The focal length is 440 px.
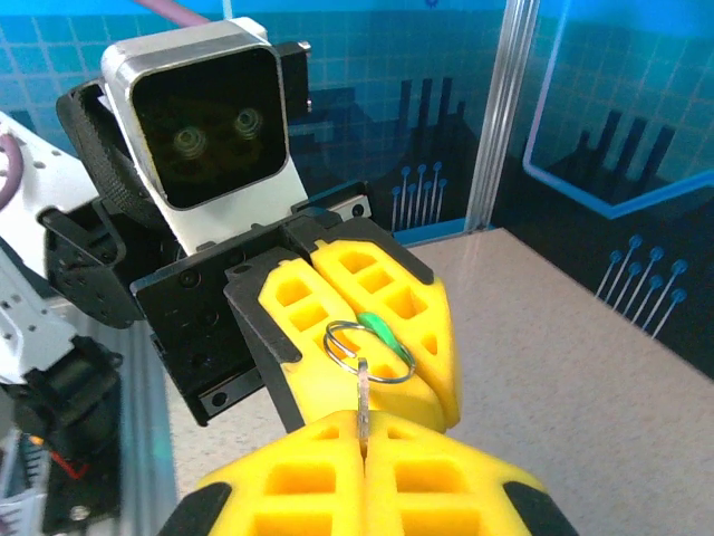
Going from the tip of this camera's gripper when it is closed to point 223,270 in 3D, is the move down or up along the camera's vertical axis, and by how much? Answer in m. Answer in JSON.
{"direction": "up", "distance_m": 0.035}

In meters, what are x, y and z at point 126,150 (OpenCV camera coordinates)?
(-0.103, -0.054, 0.193)

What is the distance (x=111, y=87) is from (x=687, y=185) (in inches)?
27.98

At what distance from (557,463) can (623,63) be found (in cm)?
57.4

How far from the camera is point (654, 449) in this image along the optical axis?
52.0cm

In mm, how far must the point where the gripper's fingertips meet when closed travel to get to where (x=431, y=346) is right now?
31

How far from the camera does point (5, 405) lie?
54.6 centimetres

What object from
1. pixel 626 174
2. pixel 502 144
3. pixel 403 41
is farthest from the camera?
pixel 502 144

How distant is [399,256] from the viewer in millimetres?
136

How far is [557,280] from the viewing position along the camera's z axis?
2.617 ft

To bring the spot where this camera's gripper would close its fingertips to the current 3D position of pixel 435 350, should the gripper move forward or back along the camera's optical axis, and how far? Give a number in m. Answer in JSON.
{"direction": "forward", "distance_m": 0.020}

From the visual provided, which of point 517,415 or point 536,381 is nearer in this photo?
point 517,415

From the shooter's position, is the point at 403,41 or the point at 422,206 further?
the point at 422,206

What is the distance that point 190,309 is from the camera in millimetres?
143

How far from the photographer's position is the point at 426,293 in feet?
0.41

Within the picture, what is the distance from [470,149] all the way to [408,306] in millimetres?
850

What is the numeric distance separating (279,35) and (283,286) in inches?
24.75

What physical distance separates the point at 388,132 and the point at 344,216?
67.3 cm

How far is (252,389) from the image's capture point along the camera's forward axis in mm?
174

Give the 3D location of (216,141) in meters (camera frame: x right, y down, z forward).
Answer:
(-0.040, -0.037, 0.124)

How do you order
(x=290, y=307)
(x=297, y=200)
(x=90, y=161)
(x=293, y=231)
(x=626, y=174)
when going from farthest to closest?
1. (x=626, y=174)
2. (x=90, y=161)
3. (x=297, y=200)
4. (x=293, y=231)
5. (x=290, y=307)

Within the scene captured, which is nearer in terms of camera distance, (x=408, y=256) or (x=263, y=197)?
(x=408, y=256)

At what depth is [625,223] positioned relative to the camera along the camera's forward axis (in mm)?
690

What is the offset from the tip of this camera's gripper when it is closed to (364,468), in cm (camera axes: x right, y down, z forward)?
(-0.1, -0.4, -2.5)

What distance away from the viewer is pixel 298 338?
0.371 ft

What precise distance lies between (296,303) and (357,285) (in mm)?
18

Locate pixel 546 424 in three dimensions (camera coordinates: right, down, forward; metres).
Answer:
(0.236, 0.191, 0.545)
